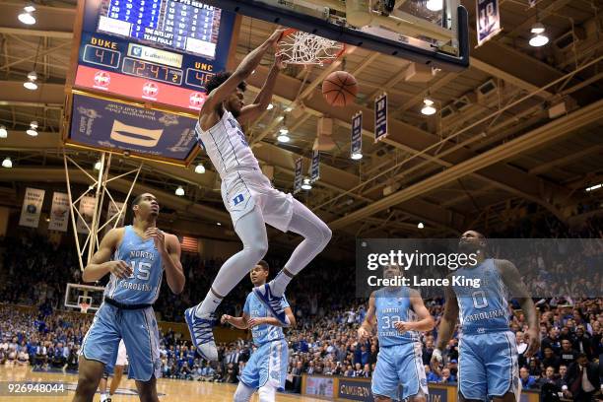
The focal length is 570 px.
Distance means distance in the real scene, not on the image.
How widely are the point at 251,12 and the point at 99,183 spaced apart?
891 centimetres

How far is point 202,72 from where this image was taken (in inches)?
386

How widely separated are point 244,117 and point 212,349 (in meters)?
1.82

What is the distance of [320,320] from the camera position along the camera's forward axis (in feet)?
95.3

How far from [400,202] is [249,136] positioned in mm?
7351

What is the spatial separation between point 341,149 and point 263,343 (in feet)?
52.6

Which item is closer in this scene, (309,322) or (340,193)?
(340,193)

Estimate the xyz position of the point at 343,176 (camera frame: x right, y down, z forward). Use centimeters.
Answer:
(174, -100, 2359)

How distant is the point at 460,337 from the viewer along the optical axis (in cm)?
527

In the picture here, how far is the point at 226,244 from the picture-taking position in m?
37.5

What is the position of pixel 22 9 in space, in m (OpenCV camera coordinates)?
(-6.84, -4.70, 13.93)

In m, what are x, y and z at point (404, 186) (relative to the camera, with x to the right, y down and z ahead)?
(4.32, -0.60, 23.83)

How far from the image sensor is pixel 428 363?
13.5 meters

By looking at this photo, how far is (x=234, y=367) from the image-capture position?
22547mm

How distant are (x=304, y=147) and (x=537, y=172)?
885 centimetres

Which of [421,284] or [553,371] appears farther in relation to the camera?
[421,284]

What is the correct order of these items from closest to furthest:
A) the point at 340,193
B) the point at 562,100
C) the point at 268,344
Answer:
the point at 268,344, the point at 562,100, the point at 340,193

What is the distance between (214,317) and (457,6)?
3.46m

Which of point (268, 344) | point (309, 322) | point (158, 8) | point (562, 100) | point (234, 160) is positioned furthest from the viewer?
point (309, 322)

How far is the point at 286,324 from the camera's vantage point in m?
4.71

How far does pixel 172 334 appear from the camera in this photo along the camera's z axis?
28750 millimetres

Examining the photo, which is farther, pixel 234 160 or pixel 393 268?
pixel 393 268

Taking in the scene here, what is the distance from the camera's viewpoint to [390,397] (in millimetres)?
6535
